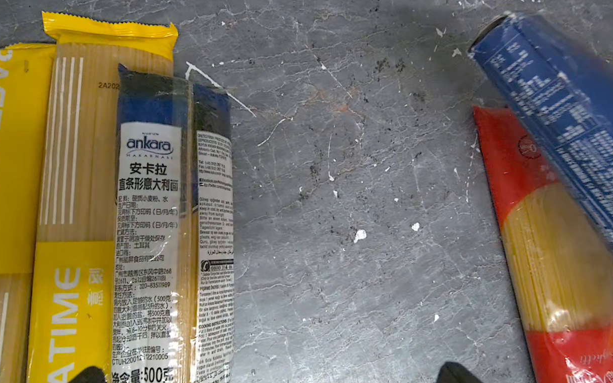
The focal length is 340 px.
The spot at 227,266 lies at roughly 9.0 inches from the camera.
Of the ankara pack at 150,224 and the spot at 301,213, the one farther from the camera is the spot at 301,213.
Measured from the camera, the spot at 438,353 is 11.3 inches away.
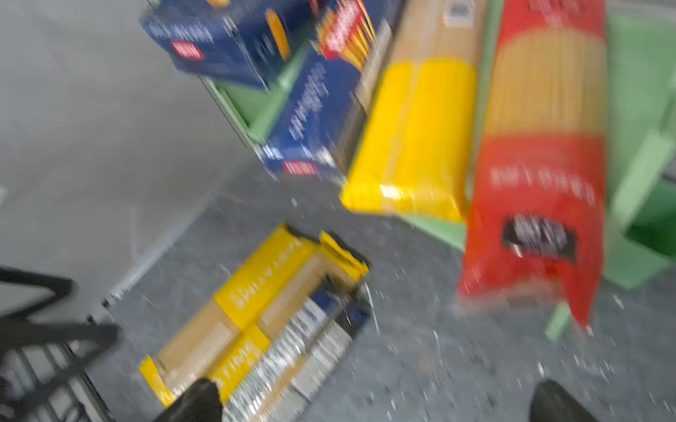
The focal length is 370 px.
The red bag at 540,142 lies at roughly 8.4 inches from the camera.
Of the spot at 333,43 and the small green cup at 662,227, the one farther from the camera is the small green cup at 662,227.
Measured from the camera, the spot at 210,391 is 3.7 inches away.
